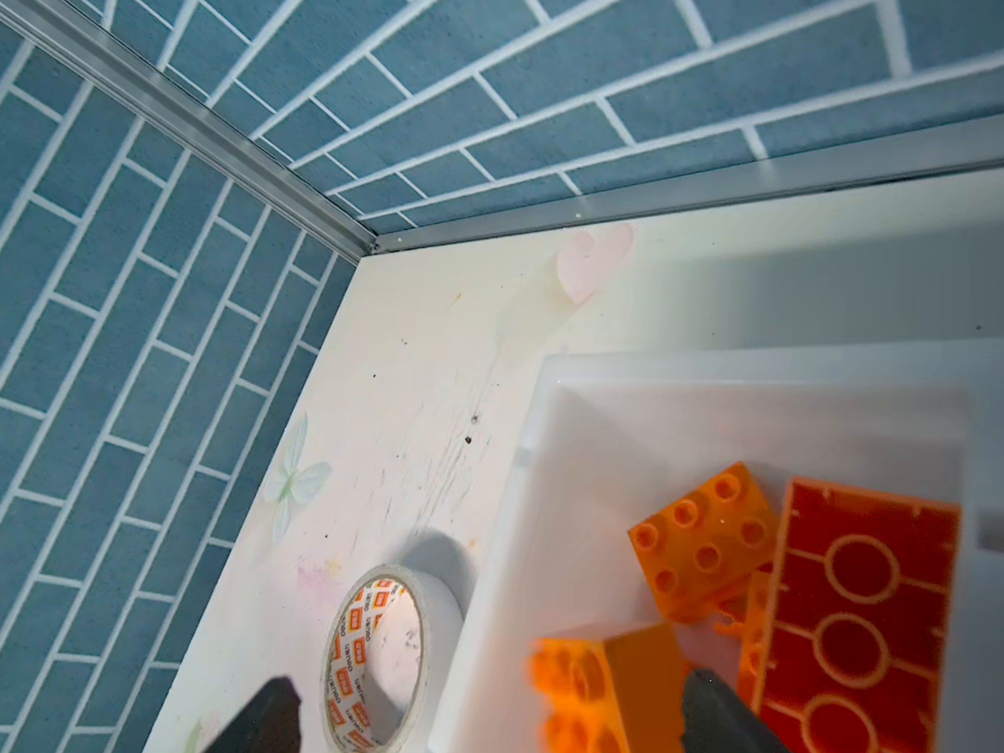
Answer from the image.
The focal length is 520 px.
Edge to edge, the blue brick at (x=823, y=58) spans 1.1 inches.
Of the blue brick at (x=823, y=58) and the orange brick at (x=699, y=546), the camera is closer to the orange brick.
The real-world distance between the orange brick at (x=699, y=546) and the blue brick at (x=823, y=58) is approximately 7.4 inches.
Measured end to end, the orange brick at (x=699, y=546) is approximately 1.8 inches.
